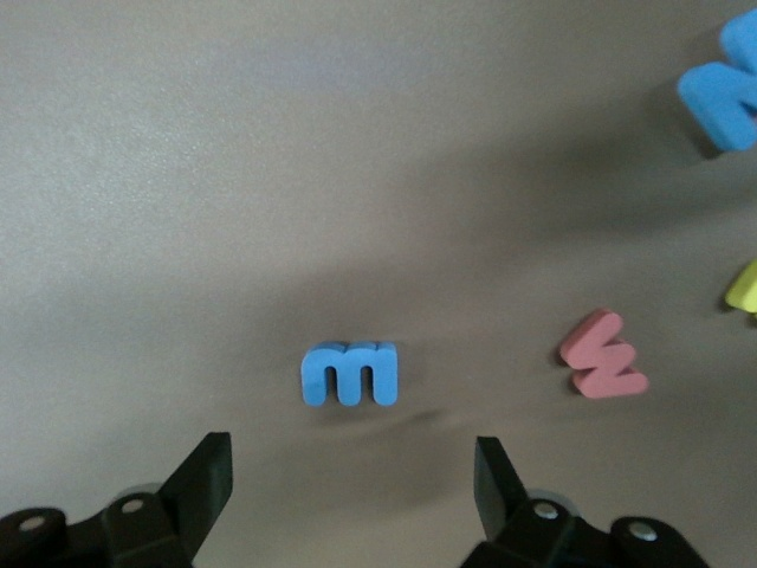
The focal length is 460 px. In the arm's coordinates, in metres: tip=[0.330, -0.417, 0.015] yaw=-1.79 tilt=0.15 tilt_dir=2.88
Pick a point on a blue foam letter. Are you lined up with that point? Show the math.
Blue foam letter: at (348, 360)
Where the gripper would land: (357, 425)
Gap right in the picture ≈ -0.002 m
Gap up in the picture ≈ 0.031 m
Picture right, in the arm's axes = (cos(yaw), sin(yaw)) = (cos(-1.79), sin(-1.79)) = (-0.217, -0.976)
Picture up, in the arm's axes = (-sin(yaw), cos(yaw)) = (0.976, -0.217)
Move = gap right × picture right + gap up × picture up = -0.002 × (-0.217, -0.976) + 0.031 × (0.976, -0.217) = (0.031, -0.005) m
Target = tip + move = (0.330, -0.417) + (0.031, -0.005) = (0.361, -0.422) m
Length of the move = √(0.031² + (-0.005)²) = 0.031 m
Lined up (within 0.02 m)? 0.031 ≥ 0.02, so no
